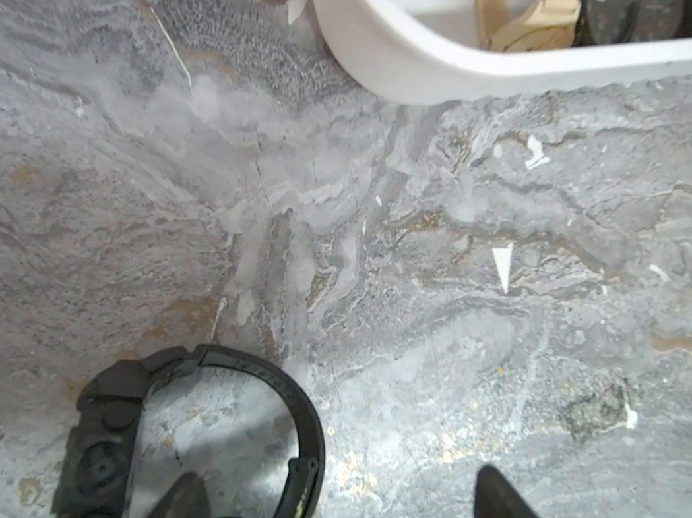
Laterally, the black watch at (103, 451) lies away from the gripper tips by 6.0 centimetres to the left.
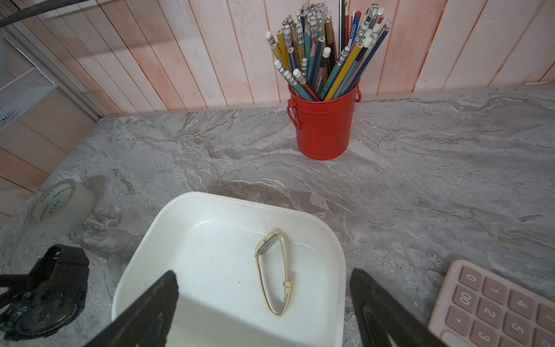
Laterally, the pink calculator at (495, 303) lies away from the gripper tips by 21.8 centimetres to the right.
